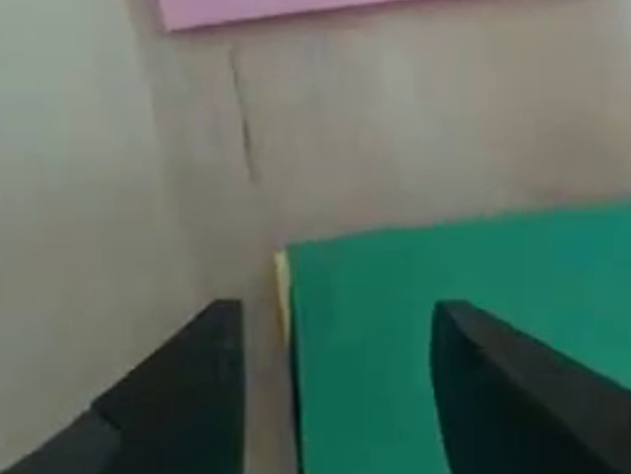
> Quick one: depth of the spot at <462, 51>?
13.7 centimetres
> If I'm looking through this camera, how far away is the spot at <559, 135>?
14.2 centimetres
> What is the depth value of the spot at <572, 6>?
14.3 centimetres
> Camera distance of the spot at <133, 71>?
12.0 centimetres
